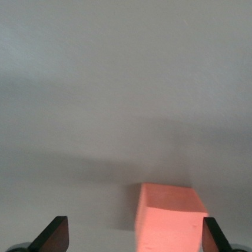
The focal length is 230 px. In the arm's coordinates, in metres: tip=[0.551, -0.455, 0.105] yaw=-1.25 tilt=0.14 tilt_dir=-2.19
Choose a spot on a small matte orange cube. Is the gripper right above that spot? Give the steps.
Small matte orange cube: at (170, 226)
Going straight down, the gripper lands at: (133, 178)
Offset right in the picture ~ 0.034 m
Offset up in the picture ~ -0.030 m
Picture right, in the arm's axes = (cos(yaw), sin(yaw)) = (cos(-1.25), sin(-1.25)) = (0.315, -0.949)
Picture up, in the arm's axes = (-sin(yaw), cos(yaw)) = (0.949, 0.315)
Move = offset right * picture right + offset up * picture up = 0.034 * (0.315, -0.949) + (-0.030) * (0.949, 0.315) = (-0.018, -0.042) m
New position = tip + move = (0.551, -0.455) + (-0.018, -0.042) = (0.533, -0.497) m
Distance to move = sqrt((-0.018)**2 + (-0.042)**2) = 0.046 m
Lined up (within 0.02 m)? 0.046 >= 0.02, so no
